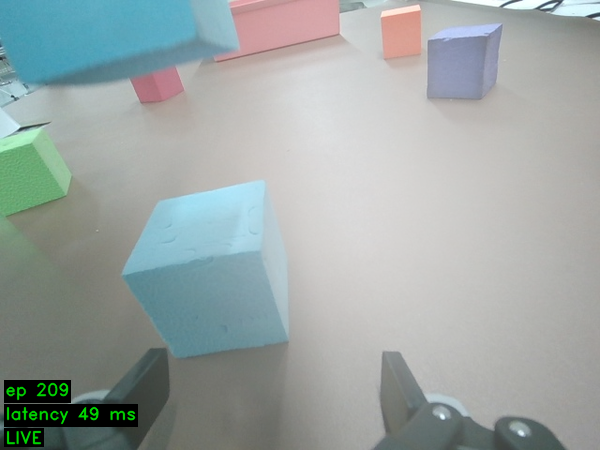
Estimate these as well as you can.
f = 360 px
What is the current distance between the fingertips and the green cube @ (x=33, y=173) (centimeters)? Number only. 35.1
